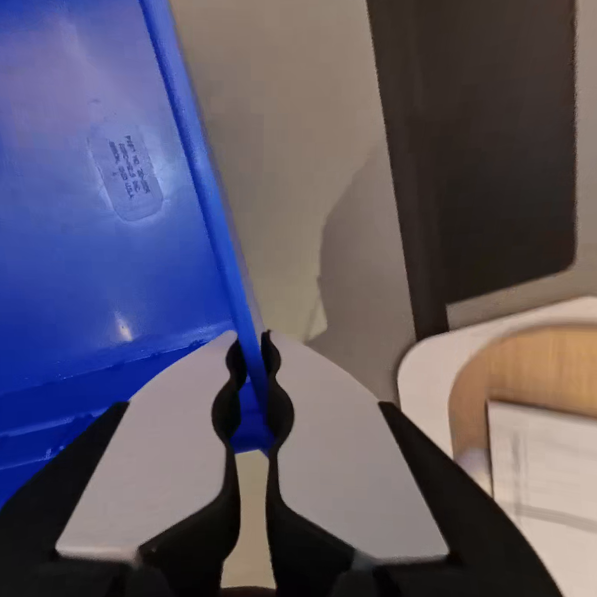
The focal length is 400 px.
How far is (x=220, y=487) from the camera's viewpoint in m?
0.067

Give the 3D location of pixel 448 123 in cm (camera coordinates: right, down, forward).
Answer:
(8.8, -10.2, 28.3)

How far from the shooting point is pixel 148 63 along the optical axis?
0.599 feet

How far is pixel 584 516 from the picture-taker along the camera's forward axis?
14.9cm

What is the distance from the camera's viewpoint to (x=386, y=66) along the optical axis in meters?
0.271

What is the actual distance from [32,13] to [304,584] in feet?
0.741

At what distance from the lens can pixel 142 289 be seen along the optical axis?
0.662 feet

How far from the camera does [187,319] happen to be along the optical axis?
0.207 meters

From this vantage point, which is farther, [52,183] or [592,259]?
[592,259]

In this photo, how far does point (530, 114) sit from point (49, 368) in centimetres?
33.0

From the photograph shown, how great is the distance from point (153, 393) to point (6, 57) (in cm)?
17.2

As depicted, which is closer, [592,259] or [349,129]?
[349,129]

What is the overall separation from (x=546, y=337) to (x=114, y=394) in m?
0.185

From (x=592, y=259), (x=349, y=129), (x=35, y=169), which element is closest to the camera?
(x=35, y=169)

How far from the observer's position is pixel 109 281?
19.9 cm

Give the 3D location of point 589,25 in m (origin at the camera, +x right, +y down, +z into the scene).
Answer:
(0.165, -0.152, 0.288)

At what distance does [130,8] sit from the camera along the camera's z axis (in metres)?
0.177

